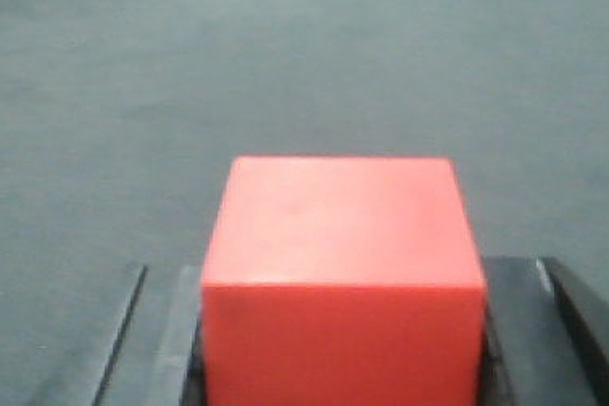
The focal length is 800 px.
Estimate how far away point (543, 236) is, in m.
0.477
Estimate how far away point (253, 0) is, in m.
0.915
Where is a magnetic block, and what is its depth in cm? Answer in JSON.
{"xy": [343, 284], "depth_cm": 9.2}
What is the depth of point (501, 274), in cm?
11.4
